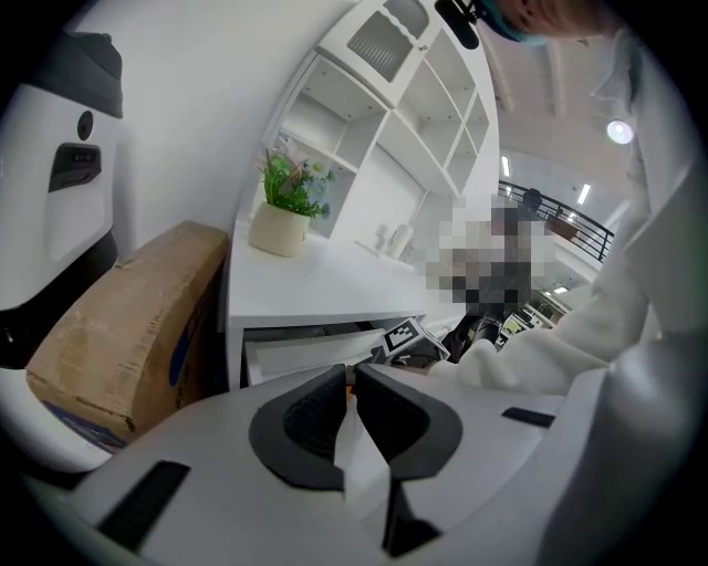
* **camera range to pixel (356, 269):** 41.4 cm
* **estimated depth of pixel (353, 221):** 83.9 cm
* **range to pixel (277, 259):** 26.2 cm
* **depth of pixel (441, 210):** 92.6 cm
* **camera range to pixel (297, 318):** 16.9 cm
* **pixel (441, 210)–pixel (277, 260) distance:** 104.7 cm
* **line length pixel (238, 349) to pixel (353, 221):** 80.1 cm
